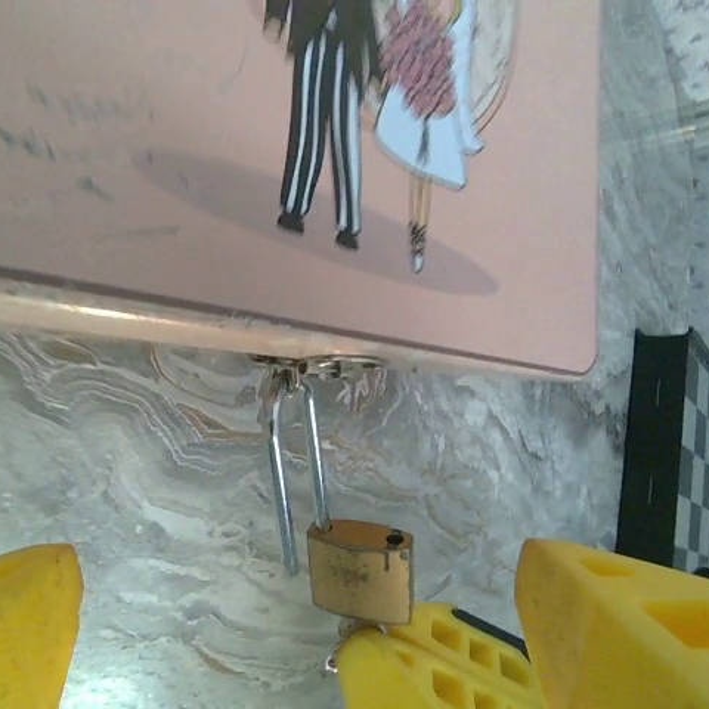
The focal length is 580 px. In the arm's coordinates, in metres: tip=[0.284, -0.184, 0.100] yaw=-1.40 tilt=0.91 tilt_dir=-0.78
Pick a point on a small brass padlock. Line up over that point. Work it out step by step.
Small brass padlock: pixel (361, 560)
Going straight down, the gripper lands at: (55, 491)
Offset right in the image ~ 0.063 m
Offset up in the image ~ -0.020 m
Image right, in the arm's axes = (cos(yaw), sin(yaw)) = (cos(-1.40), sin(-1.40)) = (0.170, -0.985)
Image up, in the arm's axes = (-sin(yaw), cos(yaw)) = (0.985, 0.170)
Move = offset right * image right + offset up * image up = 0.063 * (0.170, -0.985) + (-0.020) * (0.985, 0.170) = (-0.009, -0.065) m
Goal = tip + move = (0.284, -0.184) + (-0.009, -0.065) = (0.275, -0.249) m
Length of the move = sqrt((-0.009)**2 + (-0.065)**2) = 0.066 m
Already lined up (within 0.02 m)? 0.066 >= 0.02, so no
